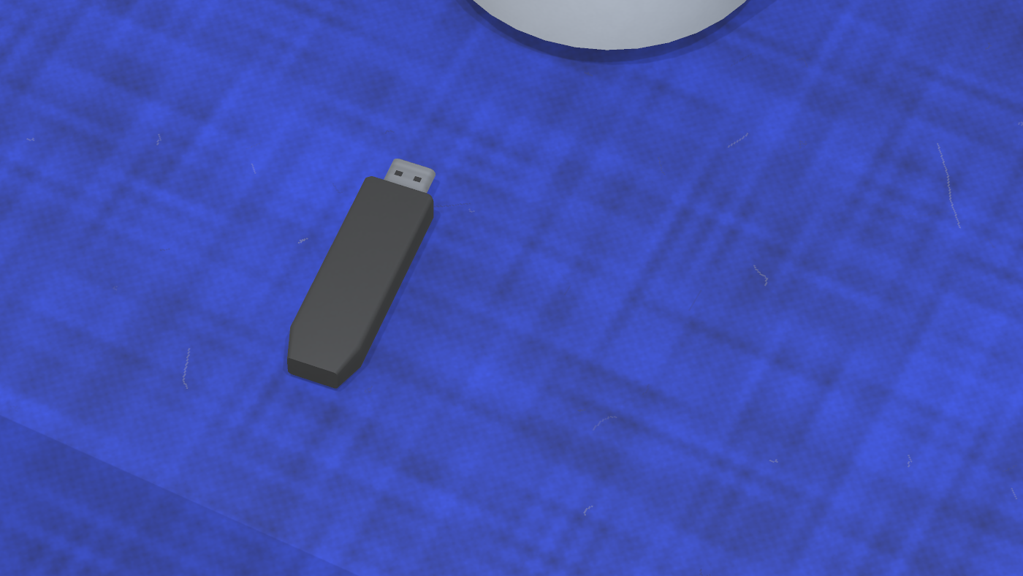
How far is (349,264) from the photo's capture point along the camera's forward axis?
2.154 ft

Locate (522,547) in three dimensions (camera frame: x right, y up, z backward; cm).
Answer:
(0.2, -4.4, -63.2)

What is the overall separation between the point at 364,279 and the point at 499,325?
0.025 metres

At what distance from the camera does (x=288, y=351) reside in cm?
64.7

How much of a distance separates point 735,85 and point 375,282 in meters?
0.083

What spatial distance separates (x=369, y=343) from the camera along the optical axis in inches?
25.68

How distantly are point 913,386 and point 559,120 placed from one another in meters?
0.085

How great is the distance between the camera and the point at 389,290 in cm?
65.4

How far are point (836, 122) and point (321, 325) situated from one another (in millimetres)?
107

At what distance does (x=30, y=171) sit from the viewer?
2.219 ft

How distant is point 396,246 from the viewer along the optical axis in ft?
2.161

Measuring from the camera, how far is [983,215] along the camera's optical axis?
67.3 cm

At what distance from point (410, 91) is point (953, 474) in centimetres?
12.7

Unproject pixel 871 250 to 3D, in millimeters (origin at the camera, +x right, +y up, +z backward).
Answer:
(65, 7, -668)

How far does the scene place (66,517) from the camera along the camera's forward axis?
634mm

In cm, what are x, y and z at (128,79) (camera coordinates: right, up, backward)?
(-7.1, 3.9, -68.9)

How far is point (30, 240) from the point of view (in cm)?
66.7

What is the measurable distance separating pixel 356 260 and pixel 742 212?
0.236 ft
